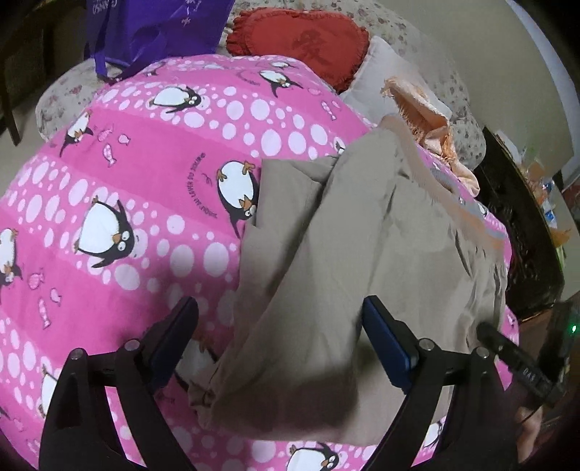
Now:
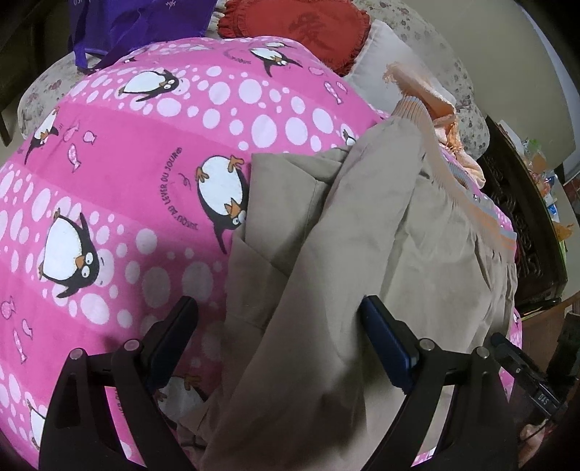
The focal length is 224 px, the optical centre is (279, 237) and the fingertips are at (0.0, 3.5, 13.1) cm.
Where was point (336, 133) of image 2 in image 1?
[330, 144]
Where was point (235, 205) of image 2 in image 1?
[247, 201]
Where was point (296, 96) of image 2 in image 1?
[297, 114]
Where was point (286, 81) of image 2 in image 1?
[290, 101]
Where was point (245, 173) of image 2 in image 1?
[256, 175]
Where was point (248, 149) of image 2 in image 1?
[258, 156]
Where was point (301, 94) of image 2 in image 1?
[302, 112]
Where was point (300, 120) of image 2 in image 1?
[300, 134]
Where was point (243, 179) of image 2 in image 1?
[254, 180]
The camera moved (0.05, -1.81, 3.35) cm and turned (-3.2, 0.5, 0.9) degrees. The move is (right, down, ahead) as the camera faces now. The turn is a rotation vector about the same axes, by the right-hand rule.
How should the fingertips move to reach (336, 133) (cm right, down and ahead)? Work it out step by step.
In image 1: (330, 144)
Lens distortion: too large to triangulate
Depth ≈ 15.4 cm
Right of the camera ≈ 4.4 cm
Down from the camera ≈ -7.9 cm
Offset = (right, down, depth) - fingertips = (4.4, -7.9, 15.4) - (0.0, 3.5, 13.1) = (4.4, -11.4, 2.3) cm
Would closing now pinch that exact spot? no
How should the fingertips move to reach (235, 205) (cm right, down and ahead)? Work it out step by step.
In image 1: (247, 201)
Lens distortion: too large to triangulate
Depth ≈ 13.8 cm
Right of the camera = (x - centre x) · depth / focal length = (235 - 279) · 13.8 / 224 = -2.7 cm
Down from the camera = (y - centre y) · depth / focal length = (205 - 237) · 13.8 / 224 = -2.0 cm
Offset = (right, down, depth) - fingertips = (-2.7, -2.0, 13.8) - (0.0, 3.5, 13.1) = (-2.7, -5.5, 0.7) cm
Would closing now pinch that exact spot? no
